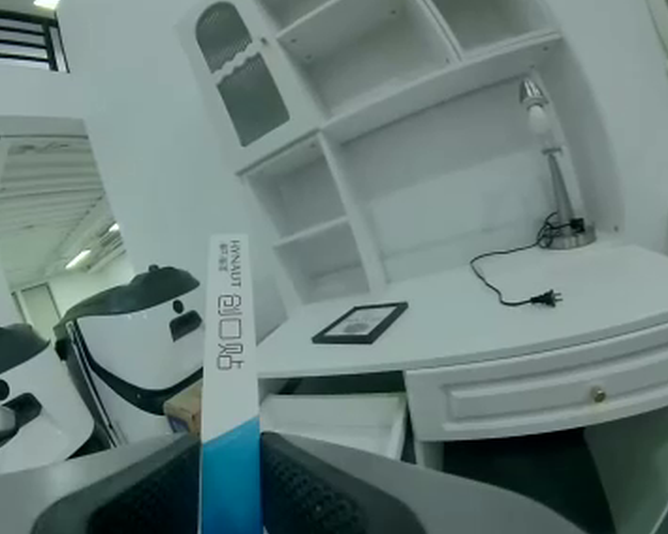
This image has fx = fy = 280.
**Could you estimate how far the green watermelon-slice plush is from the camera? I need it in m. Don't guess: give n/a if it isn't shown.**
n/a

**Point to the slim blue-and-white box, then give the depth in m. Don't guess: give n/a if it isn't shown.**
226,378, 0.104 meters

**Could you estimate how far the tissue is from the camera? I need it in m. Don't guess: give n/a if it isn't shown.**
n/a

